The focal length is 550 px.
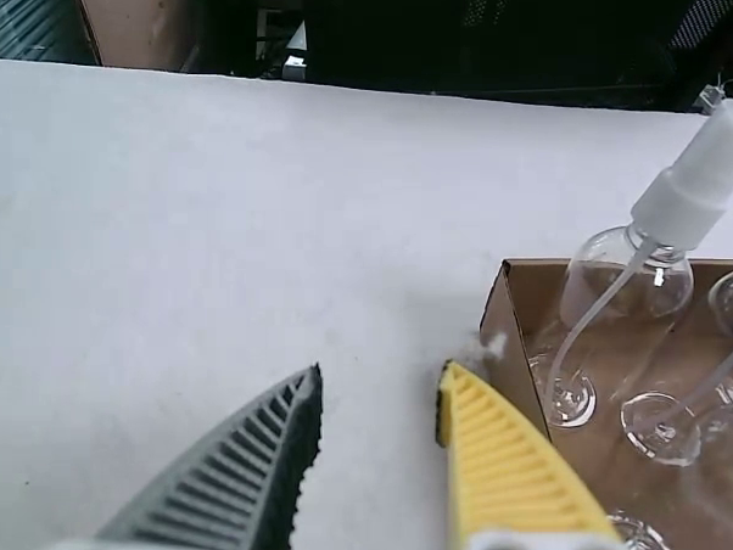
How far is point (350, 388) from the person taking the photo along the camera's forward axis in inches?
10.10

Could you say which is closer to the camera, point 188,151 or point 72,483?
point 72,483

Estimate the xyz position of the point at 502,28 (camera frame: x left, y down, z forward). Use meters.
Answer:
(-0.131, -0.238, 0.532)

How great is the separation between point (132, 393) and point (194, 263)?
82mm

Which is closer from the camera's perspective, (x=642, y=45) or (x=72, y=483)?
(x=72, y=483)

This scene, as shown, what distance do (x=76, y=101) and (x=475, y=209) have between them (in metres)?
0.300

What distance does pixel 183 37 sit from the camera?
1.293 meters

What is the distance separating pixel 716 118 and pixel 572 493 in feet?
0.394

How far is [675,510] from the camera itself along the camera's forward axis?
22.9 centimetres

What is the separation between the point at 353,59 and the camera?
61.9 cm

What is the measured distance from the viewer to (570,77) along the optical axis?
22.48 inches

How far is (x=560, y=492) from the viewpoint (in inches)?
3.76

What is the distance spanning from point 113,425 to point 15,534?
2.01 inches

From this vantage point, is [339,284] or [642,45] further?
[642,45]

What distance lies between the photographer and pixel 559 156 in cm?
38.3

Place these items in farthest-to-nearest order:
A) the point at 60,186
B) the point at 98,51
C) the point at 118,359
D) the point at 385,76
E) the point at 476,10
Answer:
the point at 98,51 → the point at 385,76 → the point at 476,10 → the point at 60,186 → the point at 118,359

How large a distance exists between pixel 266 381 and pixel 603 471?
0.153m

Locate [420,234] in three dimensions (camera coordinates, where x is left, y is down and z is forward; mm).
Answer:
(-33, -25, 330)

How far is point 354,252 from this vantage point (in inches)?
12.48

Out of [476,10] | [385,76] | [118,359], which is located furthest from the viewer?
[385,76]

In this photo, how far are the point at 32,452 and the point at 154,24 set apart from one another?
3.781 ft

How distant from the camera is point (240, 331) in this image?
274mm

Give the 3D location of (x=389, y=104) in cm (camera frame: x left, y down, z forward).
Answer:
(-1.7, -13.0, 41.7)
